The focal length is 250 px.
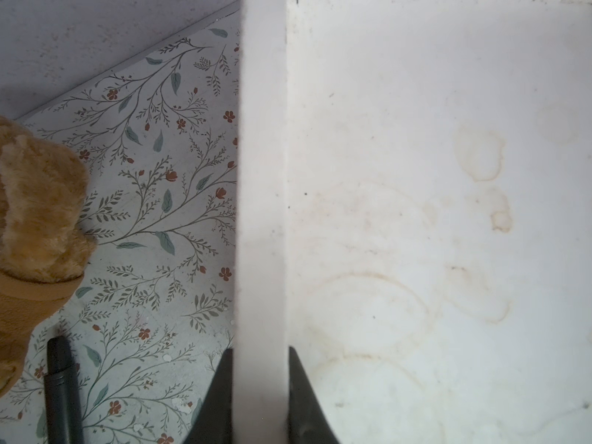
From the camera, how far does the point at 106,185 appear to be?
1.041 ft

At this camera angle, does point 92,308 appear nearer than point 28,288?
No

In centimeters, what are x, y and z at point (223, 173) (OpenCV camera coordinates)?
(-10.3, -6.3, 33.5)

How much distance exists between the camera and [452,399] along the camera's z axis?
0.11 m

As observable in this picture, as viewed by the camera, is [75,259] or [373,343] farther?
[75,259]

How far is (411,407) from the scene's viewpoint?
10.9 cm

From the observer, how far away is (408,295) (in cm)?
11.3

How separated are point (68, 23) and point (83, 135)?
126mm

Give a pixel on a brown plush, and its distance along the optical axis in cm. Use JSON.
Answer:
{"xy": [4, 250], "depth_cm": 21.3}

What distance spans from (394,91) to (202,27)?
1.227ft

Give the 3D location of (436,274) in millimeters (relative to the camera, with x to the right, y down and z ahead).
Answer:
(60, 21, 115)

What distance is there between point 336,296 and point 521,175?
0.10m

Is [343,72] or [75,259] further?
[75,259]

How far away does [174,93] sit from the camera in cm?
34.1

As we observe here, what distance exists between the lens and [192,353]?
0.31m

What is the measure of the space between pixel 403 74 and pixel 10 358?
381 mm

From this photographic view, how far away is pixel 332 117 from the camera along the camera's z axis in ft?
0.38

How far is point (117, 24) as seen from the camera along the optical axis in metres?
0.31
